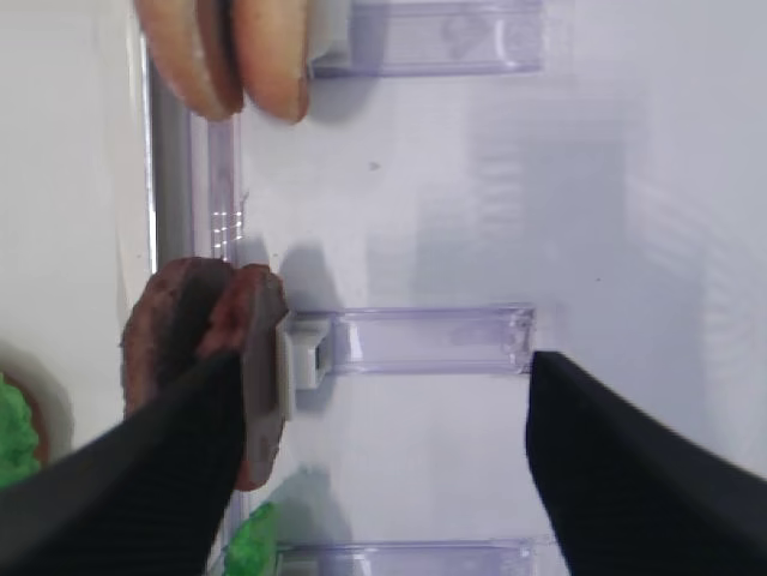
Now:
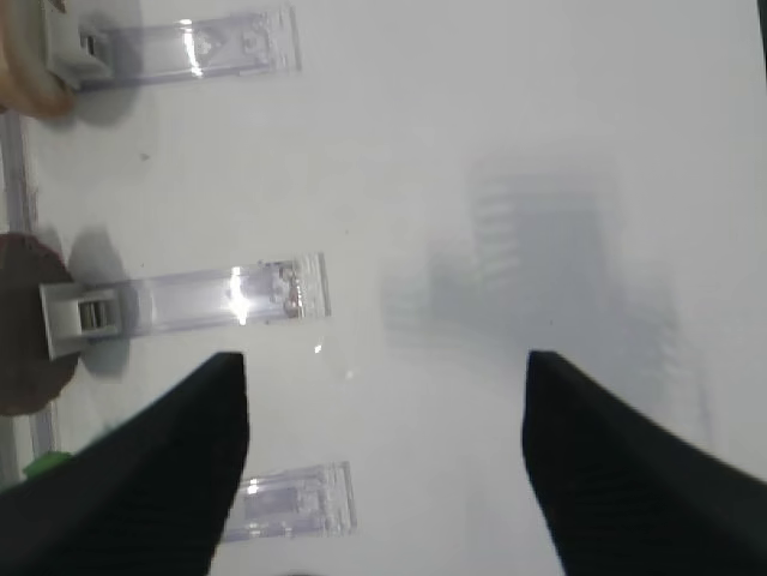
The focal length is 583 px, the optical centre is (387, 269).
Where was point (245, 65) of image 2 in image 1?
[508, 65]
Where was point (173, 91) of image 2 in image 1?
[417, 90]
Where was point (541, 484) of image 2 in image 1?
on the gripper
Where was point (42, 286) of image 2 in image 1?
[277, 326]
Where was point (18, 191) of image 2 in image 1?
[224, 192]
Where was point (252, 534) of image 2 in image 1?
out of view
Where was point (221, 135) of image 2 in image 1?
[468, 149]
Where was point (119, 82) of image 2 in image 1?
[356, 72]
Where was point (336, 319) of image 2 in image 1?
hidden
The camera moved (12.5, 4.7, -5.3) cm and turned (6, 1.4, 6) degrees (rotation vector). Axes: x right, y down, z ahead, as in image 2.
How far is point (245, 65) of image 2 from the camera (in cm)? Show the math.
Match in image 1: (508, 65)
Lens distortion: small
Corrected for the turn = (508, 65) rotated by (-6, -1.4, -6) degrees = (472, 122)
Shift in x = 472 - 245 = 227 px
Pixels from centre = 472 - 387 = 85 px
Depth = (focal length * move right - pixels from centre * move ahead) / shift = (583 * 12.5 - 85 * (-5.3)) / 227 = (7287.5 - (-450.5)) / 227 = 7738 / 227 = 34.1 cm
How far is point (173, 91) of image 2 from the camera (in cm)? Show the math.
Match in image 1: (417, 90)
Lens distortion: small
Corrected for the turn = (417, 90) rotated by (-6, -1.4, -6) degrees = (387, 154)
Shift in x = 387 - 173 = 214 px
Pixels from centre = 387 - 387 = 0 px
Depth = (focal length * move right - pixels from centre * move ahead) / shift = (583 * 12.5 - 0 * (-5.3)) / 214 = (7287.5 - 0) / 214 = 7287.5 / 214 = 34.1 cm
